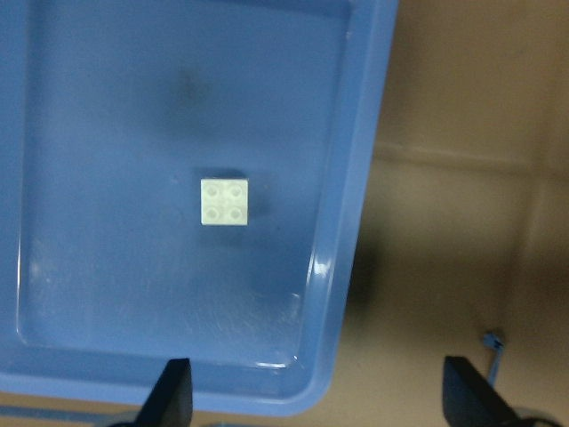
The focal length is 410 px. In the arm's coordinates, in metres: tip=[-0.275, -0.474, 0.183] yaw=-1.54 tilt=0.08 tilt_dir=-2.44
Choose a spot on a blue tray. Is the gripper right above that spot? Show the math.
Blue tray: at (133, 101)
Going straight down, the gripper lands at: (290, 246)
Gap right in the image ≈ -0.119 m
Gap up in the image ≈ 0.117 m
Image right, in the arm's axes = (cos(yaw), sin(yaw)) = (cos(-1.54), sin(-1.54)) = (0.031, -1.000)
Image up, in the arm's axes = (-sin(yaw), cos(yaw)) = (1.000, 0.031)
Move = gap right * image right + gap up * image up = -0.119 * (0.031, -1.000) + 0.117 * (1.000, 0.031) = (0.113, 0.123) m
New position = tip + move = (-0.275, -0.474) + (0.113, 0.123) = (-0.162, -0.351) m
Length of the move = sqrt(0.113^2 + 0.123^2) = 0.167 m
Lined up (within 0.02 m)? 0.167 >= 0.02, so no
